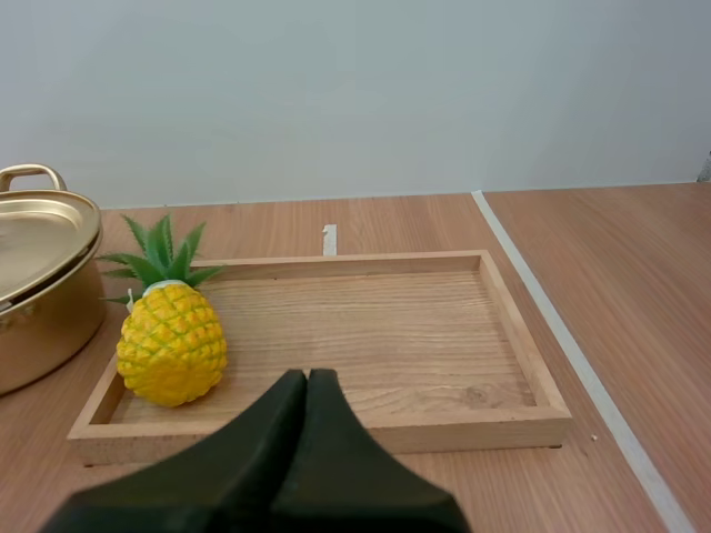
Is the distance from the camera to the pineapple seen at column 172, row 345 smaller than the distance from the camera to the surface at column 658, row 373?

yes

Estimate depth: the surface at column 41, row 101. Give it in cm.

41.4 cm

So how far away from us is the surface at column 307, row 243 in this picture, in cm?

41.4 cm

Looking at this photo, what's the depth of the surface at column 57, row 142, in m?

0.438 m

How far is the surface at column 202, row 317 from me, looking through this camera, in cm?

24.3 cm

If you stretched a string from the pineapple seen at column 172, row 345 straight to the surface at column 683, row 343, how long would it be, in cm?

33.0 cm

